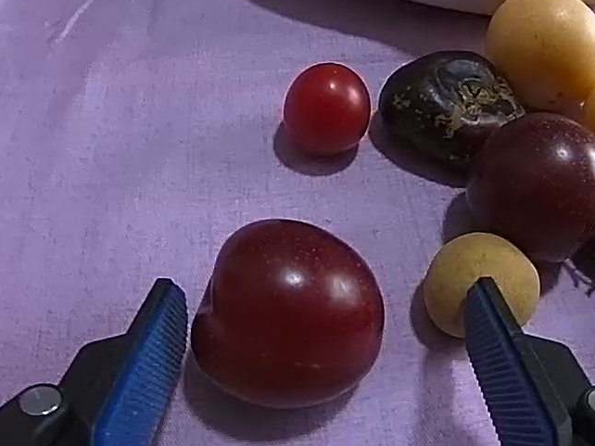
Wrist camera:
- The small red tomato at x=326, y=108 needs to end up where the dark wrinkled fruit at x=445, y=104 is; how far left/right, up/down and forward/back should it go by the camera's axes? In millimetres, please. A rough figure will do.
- 35 mm to the right, 2 mm up and 7 mm forward
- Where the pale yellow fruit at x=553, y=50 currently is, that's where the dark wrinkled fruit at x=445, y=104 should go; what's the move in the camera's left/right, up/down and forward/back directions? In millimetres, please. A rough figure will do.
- 38 mm to the right, 18 mm up and 6 mm forward
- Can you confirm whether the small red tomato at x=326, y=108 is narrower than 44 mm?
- yep
